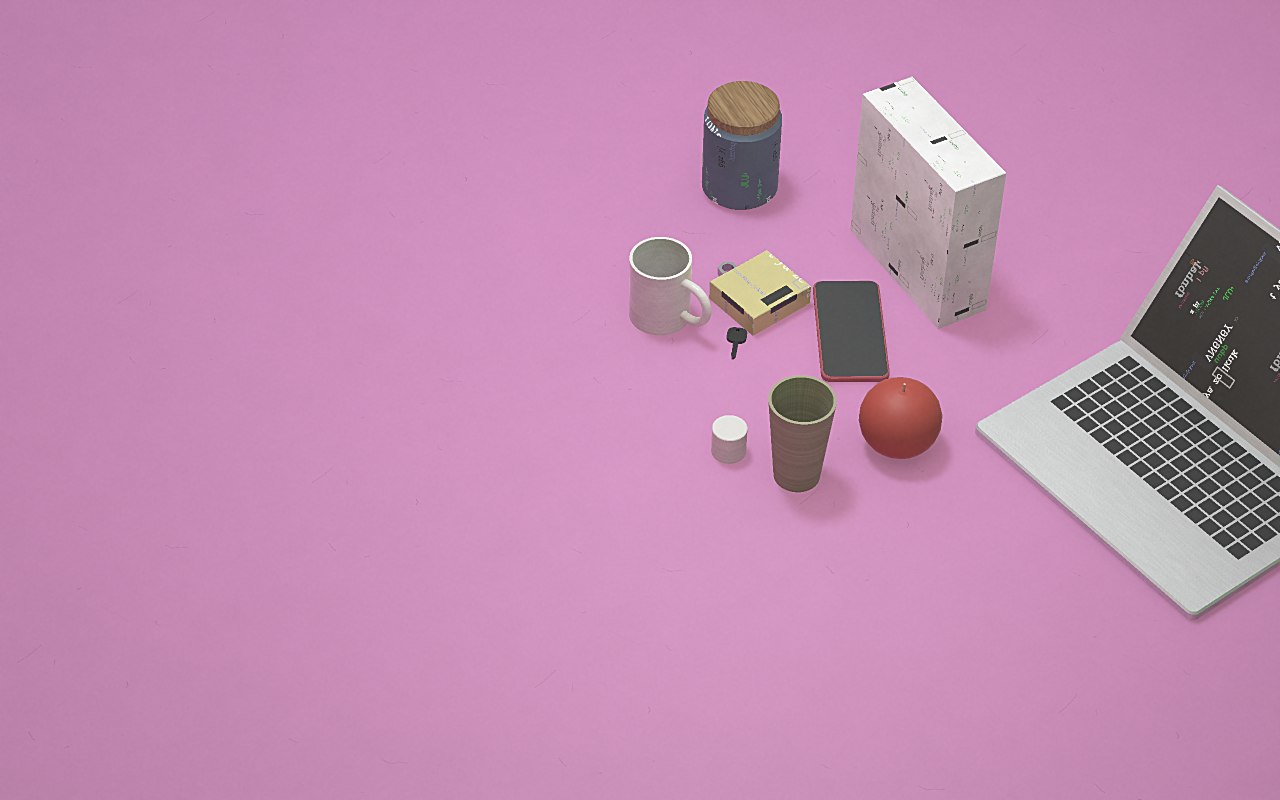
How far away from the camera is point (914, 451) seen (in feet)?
8.42

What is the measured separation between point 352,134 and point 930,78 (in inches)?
26.51

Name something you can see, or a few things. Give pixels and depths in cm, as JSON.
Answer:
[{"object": "box", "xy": [926, 201], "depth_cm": 265.6}, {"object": "cylinder", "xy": [729, 439], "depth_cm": 257.2}]

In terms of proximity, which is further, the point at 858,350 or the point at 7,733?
the point at 858,350

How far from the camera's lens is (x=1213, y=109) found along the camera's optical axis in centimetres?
298.9

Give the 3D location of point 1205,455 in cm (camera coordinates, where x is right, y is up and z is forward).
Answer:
(56.5, -5.5, 259.2)

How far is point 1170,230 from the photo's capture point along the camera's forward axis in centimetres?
284.4

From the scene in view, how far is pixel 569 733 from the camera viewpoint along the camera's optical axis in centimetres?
236.2

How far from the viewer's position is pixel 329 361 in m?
2.69

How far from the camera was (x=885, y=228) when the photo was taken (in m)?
2.76

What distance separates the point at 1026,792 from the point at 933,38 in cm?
108.5

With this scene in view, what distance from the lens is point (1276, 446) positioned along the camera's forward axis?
2.58m

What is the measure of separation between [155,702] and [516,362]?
21.45 inches

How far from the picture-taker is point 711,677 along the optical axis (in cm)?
240.8

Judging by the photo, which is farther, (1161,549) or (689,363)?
(689,363)

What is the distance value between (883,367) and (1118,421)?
0.805ft

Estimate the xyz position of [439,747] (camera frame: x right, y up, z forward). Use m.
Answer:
(-0.182, -0.315, 2.350)
